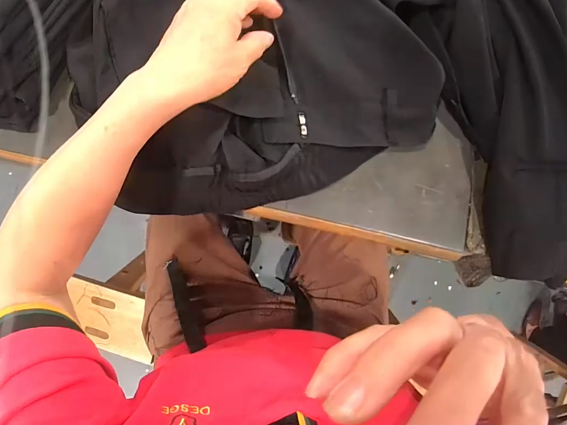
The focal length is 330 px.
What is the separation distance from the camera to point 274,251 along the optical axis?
1154 millimetres

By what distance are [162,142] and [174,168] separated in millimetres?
25

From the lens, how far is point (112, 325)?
0.543m

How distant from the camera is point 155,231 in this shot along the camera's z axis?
21.95 inches

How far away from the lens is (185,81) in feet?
0.630

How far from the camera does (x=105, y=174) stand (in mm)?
196

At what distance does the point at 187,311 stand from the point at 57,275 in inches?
10.21

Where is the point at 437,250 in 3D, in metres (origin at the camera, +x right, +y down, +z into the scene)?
(0.165, 0.040, 0.321)

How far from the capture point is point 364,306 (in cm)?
48.0

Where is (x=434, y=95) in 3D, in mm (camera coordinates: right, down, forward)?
(154, -108, 285)

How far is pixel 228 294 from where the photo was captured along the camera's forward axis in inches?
18.58

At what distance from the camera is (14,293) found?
16.8 cm

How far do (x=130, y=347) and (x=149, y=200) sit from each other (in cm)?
39.3

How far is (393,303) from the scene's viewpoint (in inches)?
46.23

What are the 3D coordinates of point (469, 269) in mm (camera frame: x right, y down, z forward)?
(235, 69, 357)
